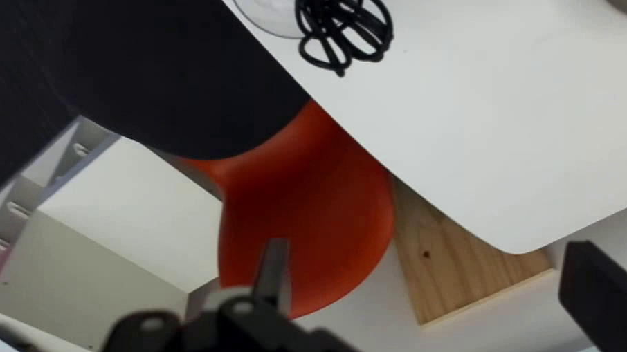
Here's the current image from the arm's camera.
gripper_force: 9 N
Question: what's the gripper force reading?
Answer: The gripper force reads 9 N.

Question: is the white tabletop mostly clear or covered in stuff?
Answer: It's mostly clear, with just a few things near its edges.

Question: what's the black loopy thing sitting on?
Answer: the white tabletop

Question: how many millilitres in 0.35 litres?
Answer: 0.35 litres is 350 millilitres.

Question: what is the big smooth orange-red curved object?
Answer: a chair

Question: does the spot at (262, 1) exceed 90 centimeters in distance from the camera
Answer: no

Question: If I'm looking through this camera, how far away is the point at (329, 152)?
Answer: 93.7 centimeters

Question: Let me know the depth of the point at (475, 230).
Answer: 75.0 centimeters

